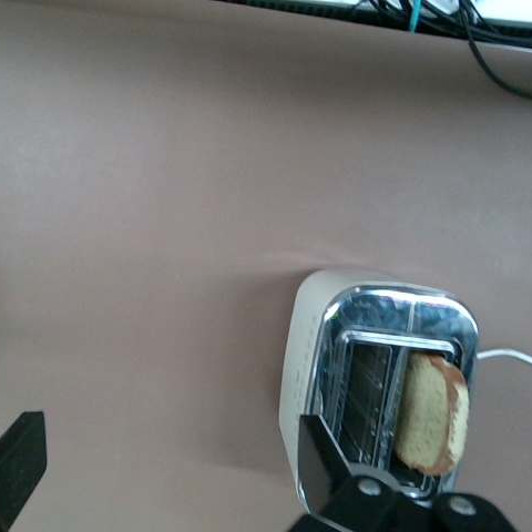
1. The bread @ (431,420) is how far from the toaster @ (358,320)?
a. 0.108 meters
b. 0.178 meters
a
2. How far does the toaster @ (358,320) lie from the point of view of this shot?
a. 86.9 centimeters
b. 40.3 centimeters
b
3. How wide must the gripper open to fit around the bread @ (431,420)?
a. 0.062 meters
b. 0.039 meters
a
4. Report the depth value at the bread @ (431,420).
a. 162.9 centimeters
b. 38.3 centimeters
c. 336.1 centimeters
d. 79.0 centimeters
b
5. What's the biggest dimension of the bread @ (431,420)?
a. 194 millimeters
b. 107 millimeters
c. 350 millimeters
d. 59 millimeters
b
